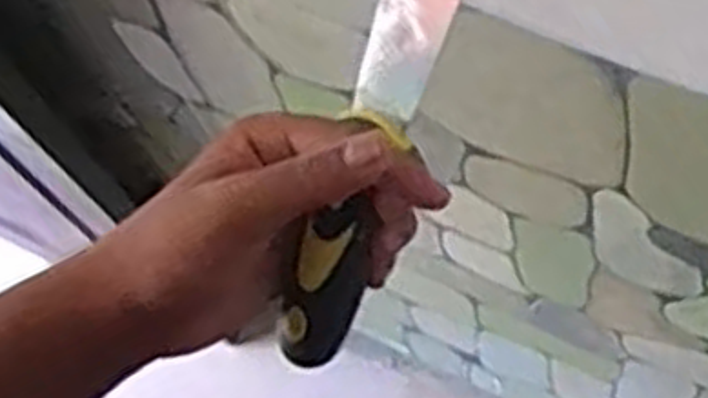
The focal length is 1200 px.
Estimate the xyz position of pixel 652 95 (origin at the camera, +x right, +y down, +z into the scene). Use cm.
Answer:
(16.3, -5.7, 64.1)

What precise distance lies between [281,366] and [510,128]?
2.987 feet

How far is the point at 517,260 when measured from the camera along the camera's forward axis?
3.285 feet

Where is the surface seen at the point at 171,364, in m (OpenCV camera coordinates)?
(-0.231, 0.214, 1.610)

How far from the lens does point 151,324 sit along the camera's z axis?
18.29 inches

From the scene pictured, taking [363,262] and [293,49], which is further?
[293,49]

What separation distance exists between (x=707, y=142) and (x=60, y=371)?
374mm

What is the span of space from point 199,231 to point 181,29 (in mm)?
511

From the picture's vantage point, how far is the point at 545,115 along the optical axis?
2.385ft

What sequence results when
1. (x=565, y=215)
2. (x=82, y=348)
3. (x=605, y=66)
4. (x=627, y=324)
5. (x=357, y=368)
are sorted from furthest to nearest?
(x=357, y=368) → (x=627, y=324) → (x=565, y=215) → (x=605, y=66) → (x=82, y=348)

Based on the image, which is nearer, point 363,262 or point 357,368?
point 363,262

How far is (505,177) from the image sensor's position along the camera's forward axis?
0.858m

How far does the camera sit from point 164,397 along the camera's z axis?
5.273ft

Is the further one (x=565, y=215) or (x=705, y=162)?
(x=565, y=215)

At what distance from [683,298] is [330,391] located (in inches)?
30.24

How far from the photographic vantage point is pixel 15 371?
0.460 metres

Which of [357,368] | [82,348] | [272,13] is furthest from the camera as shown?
[357,368]

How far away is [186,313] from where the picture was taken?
1.529 feet

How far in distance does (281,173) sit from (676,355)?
691 mm

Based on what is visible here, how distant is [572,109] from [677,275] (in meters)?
0.220

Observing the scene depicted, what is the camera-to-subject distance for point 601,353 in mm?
1139

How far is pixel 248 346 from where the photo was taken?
1.618 m

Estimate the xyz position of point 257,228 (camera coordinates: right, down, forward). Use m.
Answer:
(-0.033, 0.010, 0.436)
